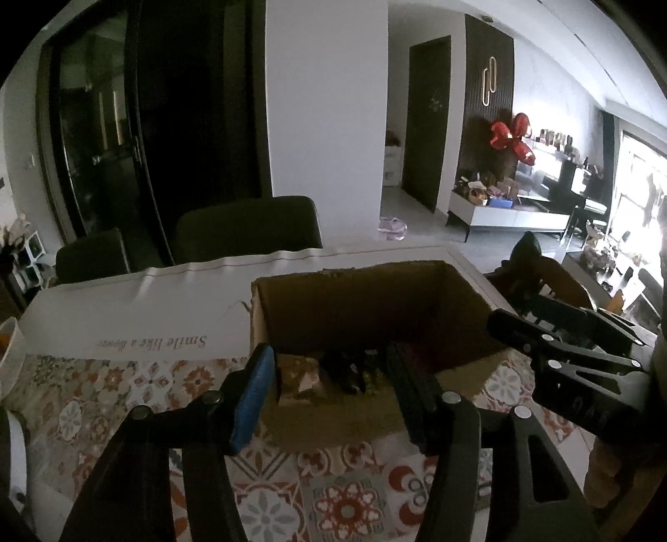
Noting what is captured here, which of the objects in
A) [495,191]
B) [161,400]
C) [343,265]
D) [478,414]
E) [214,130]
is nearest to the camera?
[478,414]

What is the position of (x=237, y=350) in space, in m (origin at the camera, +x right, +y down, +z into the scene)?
(-0.145, 0.103, 0.371)

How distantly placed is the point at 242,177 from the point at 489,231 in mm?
2443

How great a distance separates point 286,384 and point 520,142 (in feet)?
8.997

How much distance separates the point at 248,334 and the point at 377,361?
0.209 m

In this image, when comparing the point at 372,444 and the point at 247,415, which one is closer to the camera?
the point at 247,415

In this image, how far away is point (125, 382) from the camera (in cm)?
29.7

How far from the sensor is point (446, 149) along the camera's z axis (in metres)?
2.147

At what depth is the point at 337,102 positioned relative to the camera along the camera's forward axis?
1.001 meters

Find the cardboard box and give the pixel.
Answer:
(259, 317)

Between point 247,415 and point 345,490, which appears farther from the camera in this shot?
point 345,490

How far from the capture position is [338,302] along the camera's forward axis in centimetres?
29.6

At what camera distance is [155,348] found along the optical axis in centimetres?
36.0

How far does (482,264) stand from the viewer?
73.36 inches

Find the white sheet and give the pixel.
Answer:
(125, 309)

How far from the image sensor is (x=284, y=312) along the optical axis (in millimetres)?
290

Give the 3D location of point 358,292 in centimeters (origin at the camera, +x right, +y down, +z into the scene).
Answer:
(3.2, 1.0, 29.2)

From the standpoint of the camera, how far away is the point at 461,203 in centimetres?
205.2

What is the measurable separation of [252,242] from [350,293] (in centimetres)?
39.0
